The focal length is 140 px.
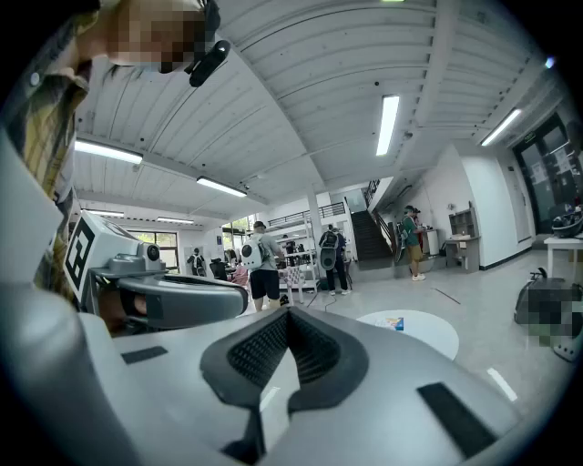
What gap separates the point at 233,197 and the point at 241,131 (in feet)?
7.392

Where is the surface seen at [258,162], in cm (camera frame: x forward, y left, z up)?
(239.2, 63.6, 145.6)

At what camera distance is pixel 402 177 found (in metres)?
3.468

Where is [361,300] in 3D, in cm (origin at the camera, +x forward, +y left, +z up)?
(222.2, -126.5, -113.3)

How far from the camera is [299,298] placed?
9.608 ft

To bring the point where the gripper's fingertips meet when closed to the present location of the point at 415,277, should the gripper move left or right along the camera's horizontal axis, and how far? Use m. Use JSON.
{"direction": "right", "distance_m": 2.726}

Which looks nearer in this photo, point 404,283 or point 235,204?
point 404,283

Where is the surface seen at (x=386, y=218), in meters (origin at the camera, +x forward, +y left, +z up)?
(5.678, -4.464, 0.925)

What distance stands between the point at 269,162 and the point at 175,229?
15.195ft

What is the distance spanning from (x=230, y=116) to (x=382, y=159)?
10.521 ft

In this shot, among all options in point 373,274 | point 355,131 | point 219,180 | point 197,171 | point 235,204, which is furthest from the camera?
point 235,204

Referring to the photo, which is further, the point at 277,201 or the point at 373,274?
the point at 277,201

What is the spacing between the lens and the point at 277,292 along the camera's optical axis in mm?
1980

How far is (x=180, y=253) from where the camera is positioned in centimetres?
442.6

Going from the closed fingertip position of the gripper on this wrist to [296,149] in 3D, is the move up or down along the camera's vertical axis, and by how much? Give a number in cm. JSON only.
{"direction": "up", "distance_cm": 162.5}

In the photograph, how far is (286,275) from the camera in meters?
2.195

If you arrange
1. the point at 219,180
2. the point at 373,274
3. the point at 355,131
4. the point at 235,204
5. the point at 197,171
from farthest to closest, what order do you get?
the point at 235,204 → the point at 373,274 → the point at 219,180 → the point at 197,171 → the point at 355,131

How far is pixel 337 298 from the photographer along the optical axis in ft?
8.515

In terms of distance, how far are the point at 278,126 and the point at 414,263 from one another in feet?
11.914

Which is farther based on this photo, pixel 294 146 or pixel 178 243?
pixel 178 243

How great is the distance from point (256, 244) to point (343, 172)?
285.1 centimetres

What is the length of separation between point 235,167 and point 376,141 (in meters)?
2.761

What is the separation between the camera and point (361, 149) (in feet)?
7.551

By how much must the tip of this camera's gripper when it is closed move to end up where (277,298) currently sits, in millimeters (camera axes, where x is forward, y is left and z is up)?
(1876, 208, -865)

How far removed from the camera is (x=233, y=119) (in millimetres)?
1362

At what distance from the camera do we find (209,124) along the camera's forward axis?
1310 millimetres

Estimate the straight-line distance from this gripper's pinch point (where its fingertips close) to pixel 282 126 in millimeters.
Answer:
2208
